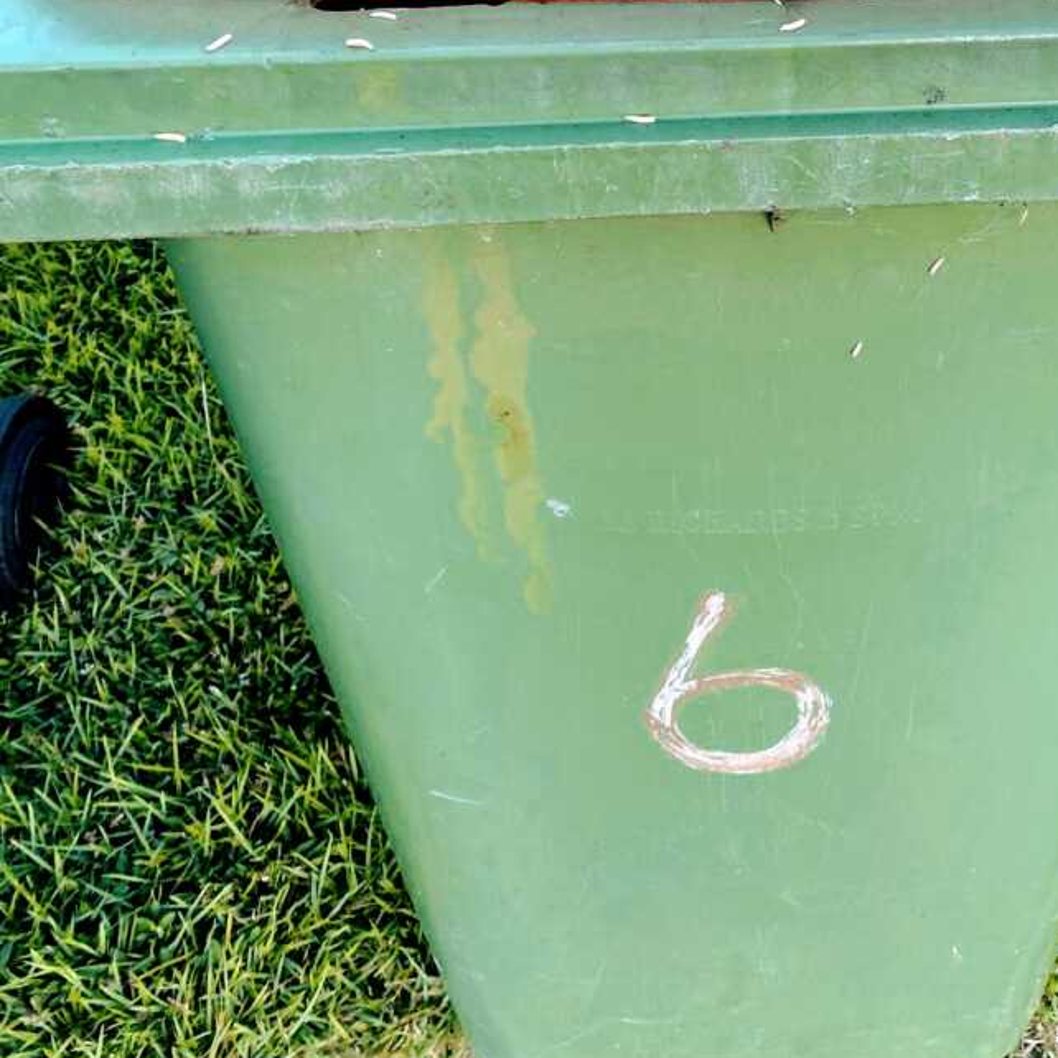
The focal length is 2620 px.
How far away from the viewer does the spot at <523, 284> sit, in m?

Approx. 1.16 meters

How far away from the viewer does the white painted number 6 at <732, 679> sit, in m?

Approx. 1.34 meters

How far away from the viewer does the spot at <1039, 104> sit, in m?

Approx. 1.11 meters

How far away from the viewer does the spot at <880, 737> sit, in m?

Approx. 1.38 meters

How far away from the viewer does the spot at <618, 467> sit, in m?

Approx. 1.23 meters

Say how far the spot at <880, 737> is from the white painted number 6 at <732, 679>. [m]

Approx. 0.10 meters

